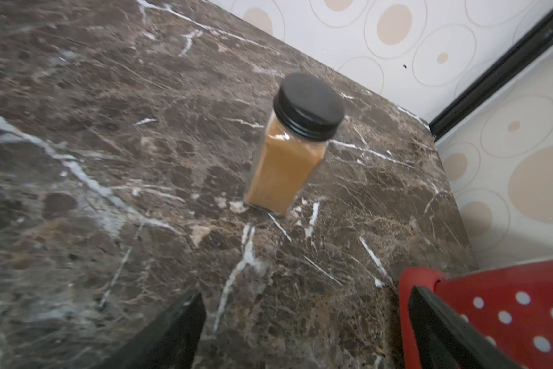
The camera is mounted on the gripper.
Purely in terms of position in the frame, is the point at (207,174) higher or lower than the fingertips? The point at (207,174) is higher in the frame.
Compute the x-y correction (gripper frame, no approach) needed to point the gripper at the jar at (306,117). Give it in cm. It's 0.1 cm left and 6.2 cm up in the gripper's frame.
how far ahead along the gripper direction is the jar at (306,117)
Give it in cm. Around 5.4 cm to go.
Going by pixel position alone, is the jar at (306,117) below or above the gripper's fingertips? In the image, the jar at (306,117) is above the gripper's fingertips.
